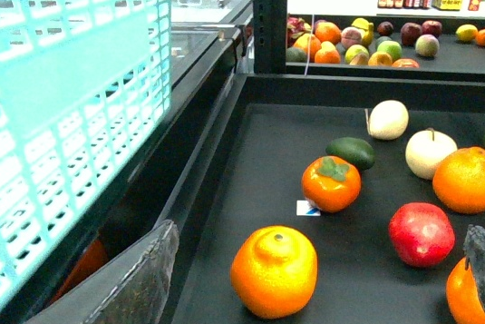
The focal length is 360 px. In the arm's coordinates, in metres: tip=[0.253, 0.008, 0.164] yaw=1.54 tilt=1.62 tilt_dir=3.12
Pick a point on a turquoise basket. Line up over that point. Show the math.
Turquoise basket: pixel (82, 102)
Going straight down, the gripper lands: below the picture
Gap right in the picture ≈ -0.160 m
Gap up in the picture ≈ 0.173 m
Picture right, in the arm's axes = (cos(yaw), sin(yaw)) = (cos(1.54), sin(1.54)) = (0.031, 1.000)
Picture up, in the arm's axes = (-sin(yaw), cos(yaw)) = (-1.000, 0.031)
Move = gap right · picture right + gap up · picture up = -0.160 · (0.031, 1.000) + 0.173 · (-1.000, 0.031) = (-0.178, -0.155) m
New position = tip + move = (0.253, 0.008) + (-0.178, -0.155) = (0.075, -0.147) m
Distance to move = √((-0.178)² + (-0.155)²) = 0.236 m
Lined up already (within 0.02 m)? 0.236 ≥ 0.02, so no
